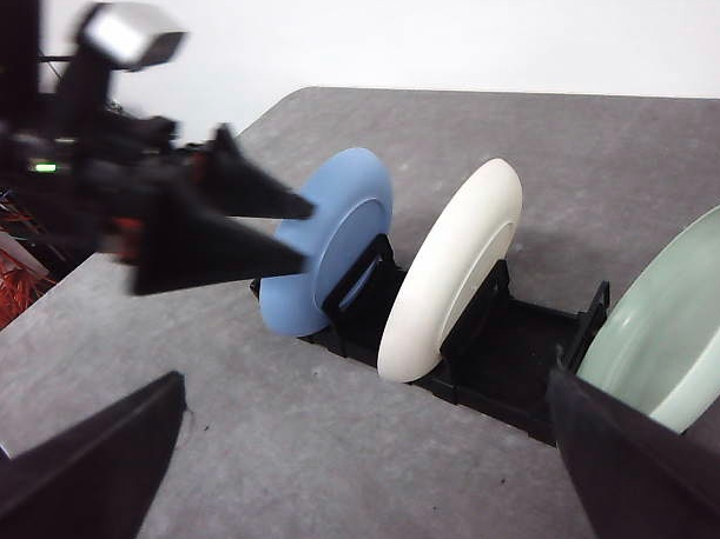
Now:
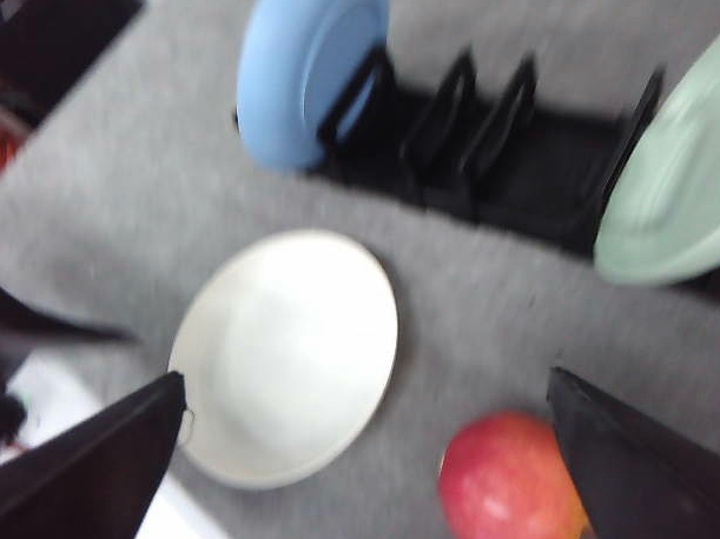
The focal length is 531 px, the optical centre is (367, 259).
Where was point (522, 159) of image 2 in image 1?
[497, 344]
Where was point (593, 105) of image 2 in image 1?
[558, 302]
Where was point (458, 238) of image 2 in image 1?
[440, 411]
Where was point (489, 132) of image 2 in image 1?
[468, 320]
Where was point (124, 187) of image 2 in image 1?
[138, 337]
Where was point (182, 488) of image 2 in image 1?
out of view
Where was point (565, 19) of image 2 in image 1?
[535, 228]
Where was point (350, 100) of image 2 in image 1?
[351, 281]
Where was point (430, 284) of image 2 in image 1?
[412, 454]
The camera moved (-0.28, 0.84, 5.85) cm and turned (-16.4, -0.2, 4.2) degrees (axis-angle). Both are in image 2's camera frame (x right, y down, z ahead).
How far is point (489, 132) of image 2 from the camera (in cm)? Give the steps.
In image 1: (468, 320)
Lens distortion: small
Corrected for the turn = (468, 320) rotated by (16.4, 0.2, -4.2) degrees = (470, 159)
Shift in y = 159 - 132 = 27 px
Pixels from centre = 159 - 259 = -100 px
Depth = (focal length × move down - pixels from centre × move ahead) / shift = (531 × 0.84 - (-100) × 5.85) / 27 = (446.04 - (-585)) / 27 = 1031.04 / 27 = 38.2 cm
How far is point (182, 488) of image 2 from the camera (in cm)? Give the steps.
In image 1: out of view, so can't triangulate
Depth ≈ 41.5 cm
